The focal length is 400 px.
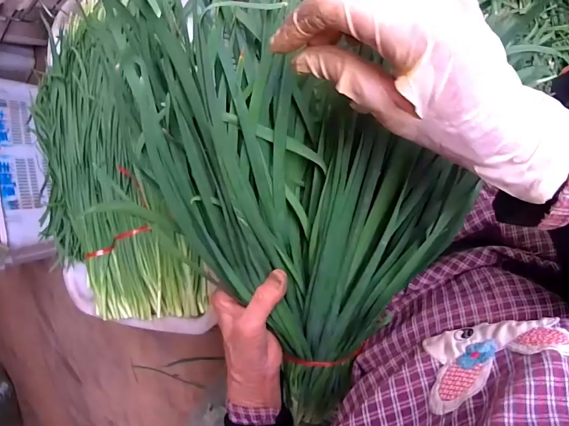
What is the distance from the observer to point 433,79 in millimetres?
152

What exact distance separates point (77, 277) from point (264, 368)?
59.8 centimetres

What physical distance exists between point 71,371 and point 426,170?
183.6 cm

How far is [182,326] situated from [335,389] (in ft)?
0.861

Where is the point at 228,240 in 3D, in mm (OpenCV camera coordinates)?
(-42, 21, 301)

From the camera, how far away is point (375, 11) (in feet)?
0.483

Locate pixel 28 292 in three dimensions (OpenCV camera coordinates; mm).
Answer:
(-1364, 463, 1782)

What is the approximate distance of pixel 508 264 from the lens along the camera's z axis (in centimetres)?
35.7

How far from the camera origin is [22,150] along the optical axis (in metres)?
1.165

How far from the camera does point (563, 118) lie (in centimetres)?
16.4

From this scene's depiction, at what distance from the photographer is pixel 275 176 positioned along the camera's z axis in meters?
0.285

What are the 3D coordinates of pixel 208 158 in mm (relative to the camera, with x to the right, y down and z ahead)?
(-51, -36, 263)

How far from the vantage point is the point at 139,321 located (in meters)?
0.612

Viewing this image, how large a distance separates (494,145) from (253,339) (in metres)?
0.253

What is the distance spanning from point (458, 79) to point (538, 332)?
18.5 cm

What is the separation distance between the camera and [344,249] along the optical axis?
12.72 inches

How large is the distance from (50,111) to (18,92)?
31.96 inches

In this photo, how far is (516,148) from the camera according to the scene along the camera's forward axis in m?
0.162
